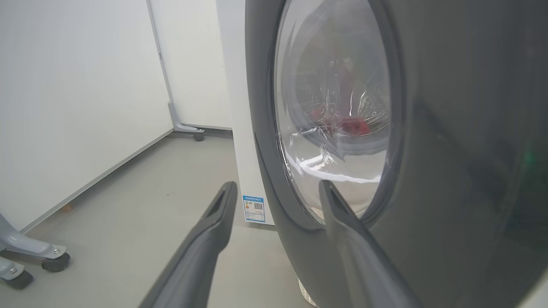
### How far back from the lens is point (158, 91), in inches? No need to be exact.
43

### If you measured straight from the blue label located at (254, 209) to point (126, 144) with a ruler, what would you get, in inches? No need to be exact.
29

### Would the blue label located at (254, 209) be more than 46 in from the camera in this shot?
No

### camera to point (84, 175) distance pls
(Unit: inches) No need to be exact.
30

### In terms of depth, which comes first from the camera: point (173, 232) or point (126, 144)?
point (173, 232)

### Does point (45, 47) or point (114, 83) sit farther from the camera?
point (114, 83)

